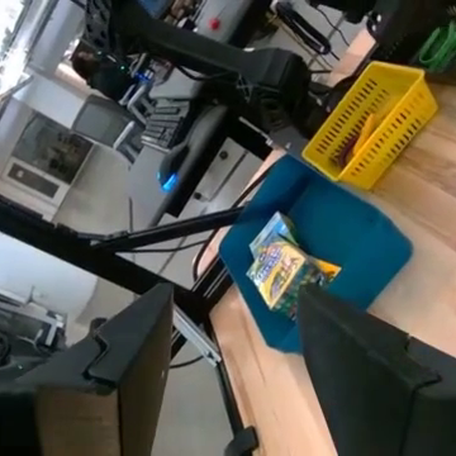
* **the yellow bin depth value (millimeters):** 563
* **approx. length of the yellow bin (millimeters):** 176
